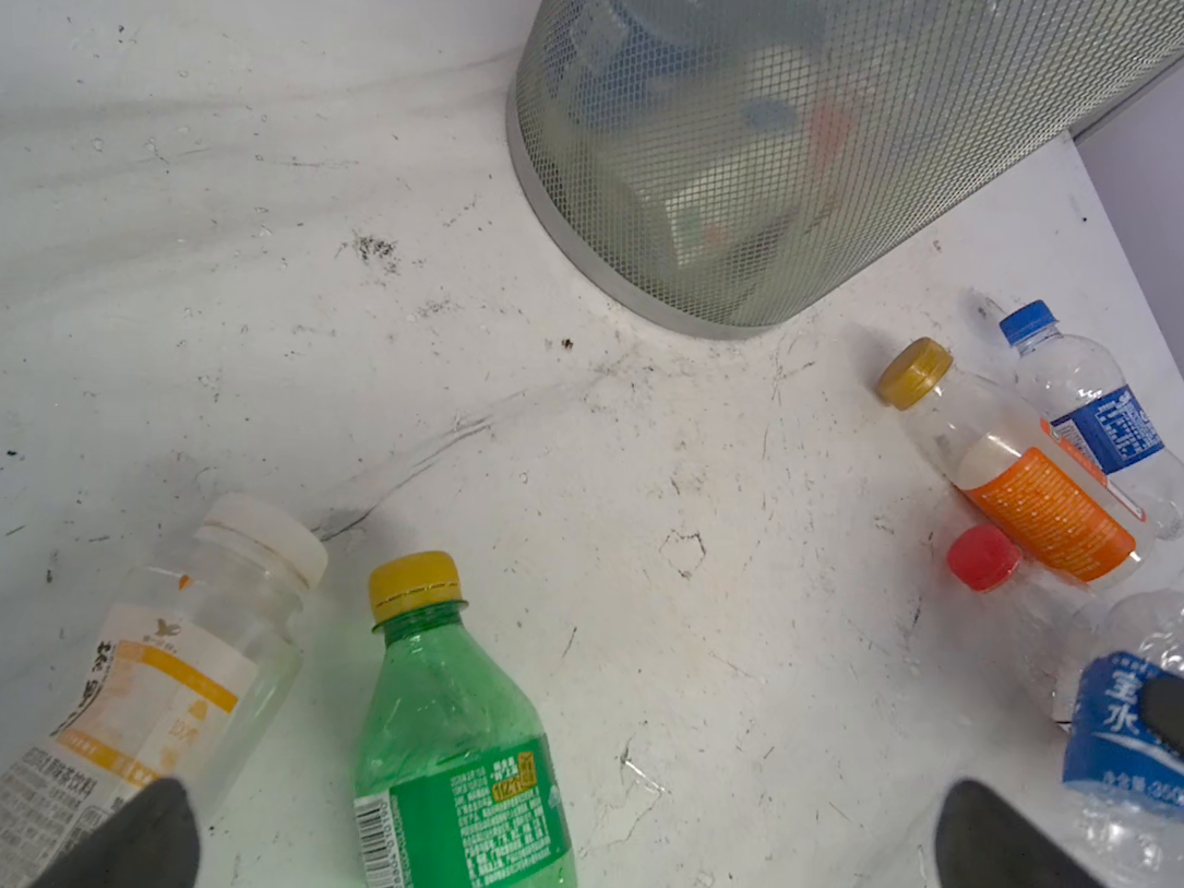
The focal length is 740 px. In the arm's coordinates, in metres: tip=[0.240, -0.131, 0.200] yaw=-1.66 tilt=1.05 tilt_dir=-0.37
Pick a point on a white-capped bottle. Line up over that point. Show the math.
White-capped bottle: pixel (135, 714)
Where the gripper would land: (323, 852)
Offset right in the picture ≈ -0.059 m
Offset up in the picture ≈ 0.028 m
Picture right, in the arm's axes = (cos(yaw), sin(yaw)) = (cos(-1.66), sin(-1.66)) = (-0.089, -0.996)
Picture up, in the arm's axes = (-sin(yaw), cos(yaw)) = (0.996, -0.089)
Move = offset right * picture right + offset up * picture up = -0.059 * (-0.089, -0.996) + 0.028 * (0.996, -0.089) = (0.033, 0.056) m
Goal = tip + move = (0.240, -0.131) + (0.033, 0.056) = (0.273, -0.075) m
Distance to move = sqrt(0.033^2 + 0.056^2) = 0.065 m
Lined up already (within 0.02 m)? 0.065 >= 0.02, so no
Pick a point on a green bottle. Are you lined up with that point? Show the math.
Green bottle: pixel (463, 827)
Where the gripper would land: (323, 852)
Offset right in the picture ≈ 0.027 m
Offset up in the picture ≈ 0.004 m
Picture right, in the arm's axes = (cos(yaw), sin(yaw)) = (cos(-1.66), sin(-1.66)) = (-0.089, -0.996)
Picture up, in the arm's axes = (-sin(yaw), cos(yaw)) = (0.996, -0.089)
Move = offset right * picture right + offset up * picture up = 0.027 * (-0.089, -0.996) + 0.004 * (0.996, -0.089) = (0.002, -0.027) m
Goal = tip + move = (0.240, -0.131) + (0.002, -0.027) = (0.242, -0.158) m
Distance to move = sqrt(0.002^2 + (-0.027)^2) = 0.027 m
Lined up (within 0.02 m)? 0.027 >= 0.02, so no
